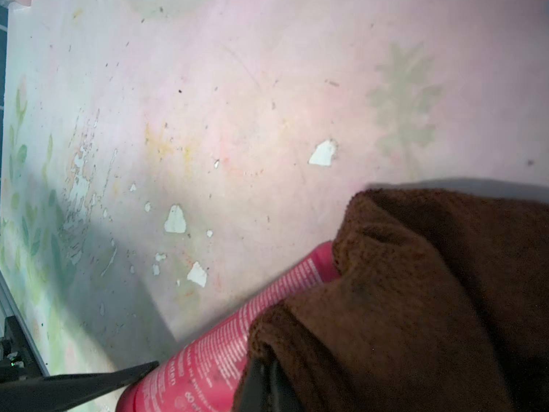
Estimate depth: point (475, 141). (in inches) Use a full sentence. From the viewpoint of this photo, point (475, 141) is 3.1 inches away.
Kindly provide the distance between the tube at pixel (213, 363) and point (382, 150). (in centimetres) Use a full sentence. Taking depth into account, the tube at pixel (213, 363) and point (382, 150) are 10.5 centimetres apart.
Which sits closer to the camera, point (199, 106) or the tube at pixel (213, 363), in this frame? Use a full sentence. Comparing point (199, 106) with the tube at pixel (213, 363), the nearer to the camera is the tube at pixel (213, 363).
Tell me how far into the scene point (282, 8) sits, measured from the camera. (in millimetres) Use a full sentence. Point (282, 8) has a depth from the camera of 116 millimetres.
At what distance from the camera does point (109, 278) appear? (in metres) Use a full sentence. Measured from the camera, point (109, 278) is 0.198 metres away.
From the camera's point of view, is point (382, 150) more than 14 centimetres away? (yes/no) no
